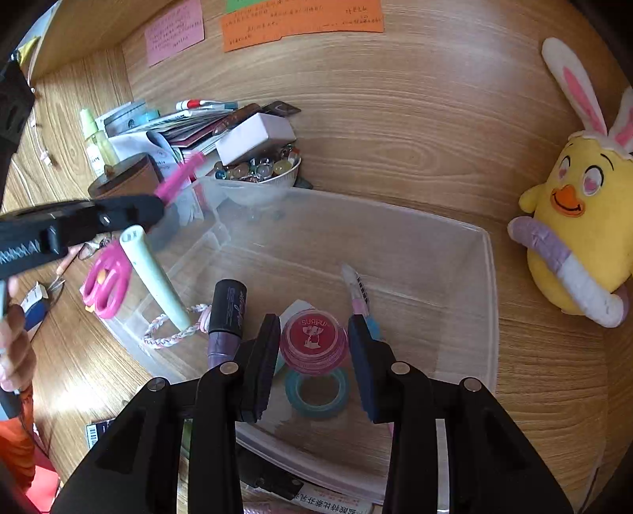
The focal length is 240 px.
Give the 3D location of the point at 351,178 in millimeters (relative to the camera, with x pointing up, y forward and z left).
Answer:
(110, 302, -51)

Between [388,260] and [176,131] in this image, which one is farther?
[176,131]

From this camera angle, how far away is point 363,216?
16.9 centimetres

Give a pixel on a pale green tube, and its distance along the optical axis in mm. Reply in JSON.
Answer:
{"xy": [154, 277], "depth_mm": 132}

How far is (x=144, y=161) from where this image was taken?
0.696 ft

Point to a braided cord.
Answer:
[175, 338]

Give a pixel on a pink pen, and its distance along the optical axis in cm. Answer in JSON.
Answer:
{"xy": [358, 297], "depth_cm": 18.3}

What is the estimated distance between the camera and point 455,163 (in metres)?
0.23

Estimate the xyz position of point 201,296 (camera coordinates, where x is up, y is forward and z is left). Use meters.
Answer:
(-0.032, 0.210, 0.103)

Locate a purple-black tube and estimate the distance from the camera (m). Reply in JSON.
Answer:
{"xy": [226, 316], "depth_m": 0.153}

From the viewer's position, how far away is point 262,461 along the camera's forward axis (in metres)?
0.09

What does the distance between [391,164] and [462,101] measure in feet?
0.40

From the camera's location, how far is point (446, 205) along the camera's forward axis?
27.3cm

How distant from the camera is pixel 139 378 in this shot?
153 mm

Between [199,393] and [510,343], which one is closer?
[199,393]

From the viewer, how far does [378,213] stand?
162 millimetres

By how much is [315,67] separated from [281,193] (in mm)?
175

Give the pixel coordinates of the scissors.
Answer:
(107, 285)

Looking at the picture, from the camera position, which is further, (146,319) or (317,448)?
(146,319)

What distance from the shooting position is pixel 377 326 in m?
0.17

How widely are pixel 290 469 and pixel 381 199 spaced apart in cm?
29.8

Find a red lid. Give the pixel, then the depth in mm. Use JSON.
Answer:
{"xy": [313, 342], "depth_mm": 109}

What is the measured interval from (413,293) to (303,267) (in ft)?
0.33
